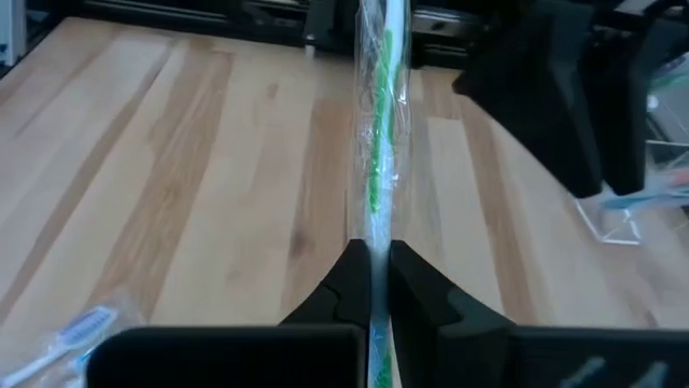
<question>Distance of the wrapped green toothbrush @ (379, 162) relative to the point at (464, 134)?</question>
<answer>Just about 32.0 cm.</answer>
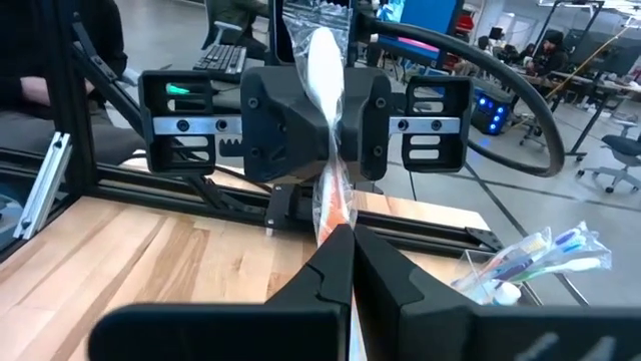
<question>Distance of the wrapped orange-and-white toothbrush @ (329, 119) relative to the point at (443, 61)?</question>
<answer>Just about 71.6 cm.</answer>
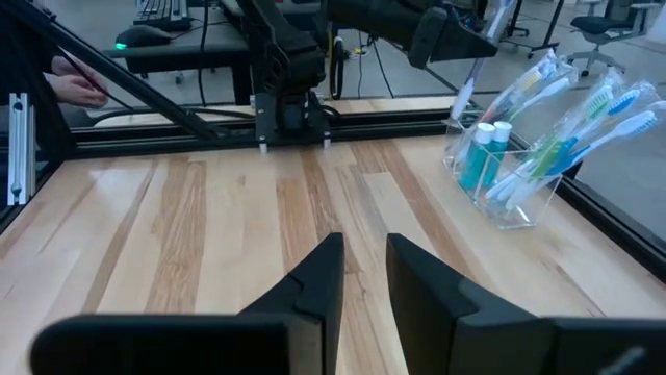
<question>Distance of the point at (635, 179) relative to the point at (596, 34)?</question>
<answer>Just about 225.9 cm.</answer>
